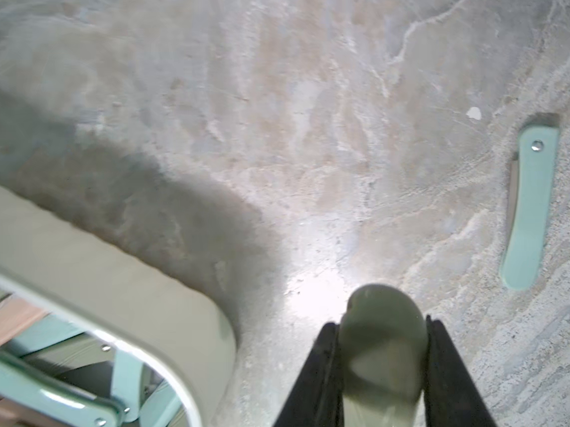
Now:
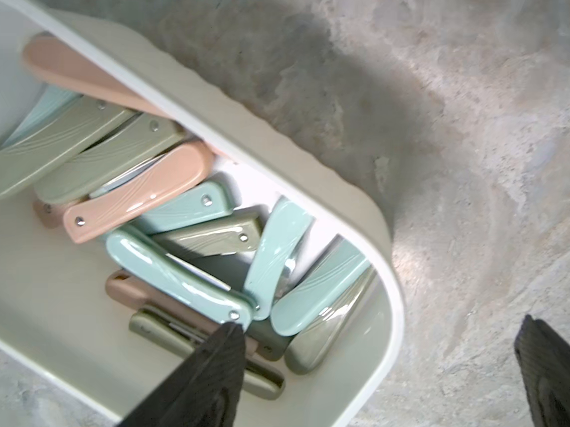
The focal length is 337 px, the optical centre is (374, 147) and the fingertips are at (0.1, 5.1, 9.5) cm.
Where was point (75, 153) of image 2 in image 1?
out of view
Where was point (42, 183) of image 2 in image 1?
out of view
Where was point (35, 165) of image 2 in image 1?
out of view
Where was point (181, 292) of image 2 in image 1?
[49, 407]
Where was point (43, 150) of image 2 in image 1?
out of view
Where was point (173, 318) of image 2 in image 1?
out of view
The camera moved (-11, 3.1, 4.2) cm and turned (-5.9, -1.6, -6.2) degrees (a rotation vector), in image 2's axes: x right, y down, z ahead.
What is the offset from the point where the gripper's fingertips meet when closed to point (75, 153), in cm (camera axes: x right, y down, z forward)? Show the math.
Match in image 1: out of view, so can't triangulate
Depth by eye ≈ 18.9 cm
Right of the camera = (x - centre x) * depth / focal length = (75 - 374) * 18.9 / 337 = -16.8 cm
Down from the camera = (y - centre y) * depth / focal length = (153 - 147) * 18.9 / 337 = 0.3 cm
Offset = (right, down, depth) - fingertips = (-16.8, 0.3, 18.9) - (0.1, 5.1, 9.5) = (-16.9, -4.8, 9.4) cm
Between the fingers? no
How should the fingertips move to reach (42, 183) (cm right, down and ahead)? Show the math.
Match in image 1: out of view, so can't triangulate
Depth by eye ≈ 19.5 cm
Right of the camera = (x - centre x) * depth / focal length = (42 - 374) * 19.5 / 337 = -19.2 cm
Down from the camera = (y - centre y) * depth / focal length = (183 - 147) * 19.5 / 337 = 2.1 cm
Offset = (right, down, depth) - fingertips = (-19.2, 2.1, 19.5) - (0.1, 5.1, 9.5) = (-19.3, -3.0, 10.0) cm
Between the fingers? no
